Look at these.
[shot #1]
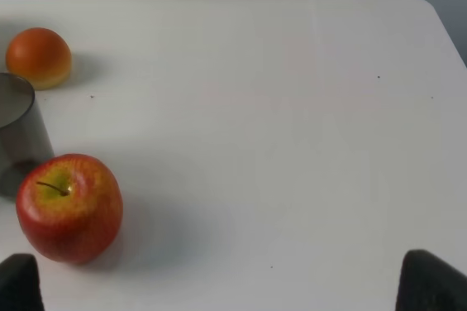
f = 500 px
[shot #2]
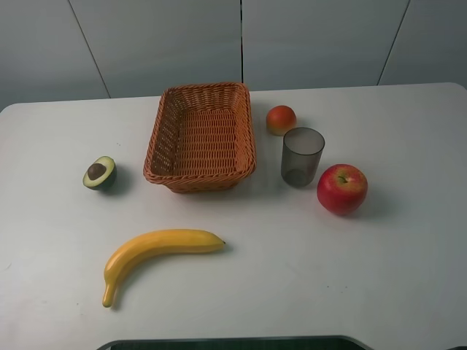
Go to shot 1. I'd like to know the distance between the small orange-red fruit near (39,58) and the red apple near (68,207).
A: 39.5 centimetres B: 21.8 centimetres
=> B
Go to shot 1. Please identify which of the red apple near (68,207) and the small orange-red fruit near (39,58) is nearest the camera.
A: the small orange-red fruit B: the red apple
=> B
